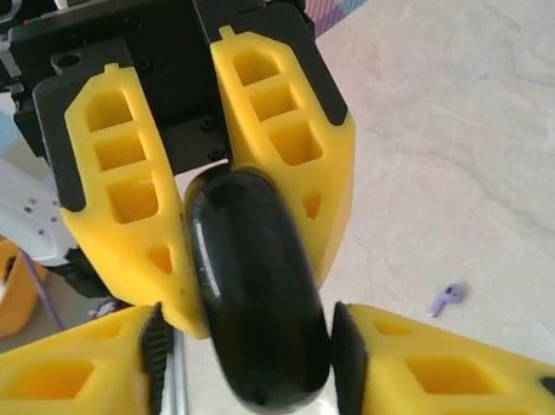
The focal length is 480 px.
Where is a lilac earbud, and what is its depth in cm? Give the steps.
Location: (453, 294)
Edge pixels: (430, 307), (464, 288)
Apparent span = sqrt((464 - 430)**2 + (307 - 288)**2) = 39 px
Actual span ~ 3.1 cm
Distance from the camera = focal length * actual span / apparent span = 480 * 3.1 / 39 = 38.2 cm
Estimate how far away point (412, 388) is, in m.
0.060
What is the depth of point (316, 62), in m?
0.119
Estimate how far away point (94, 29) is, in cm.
13.1
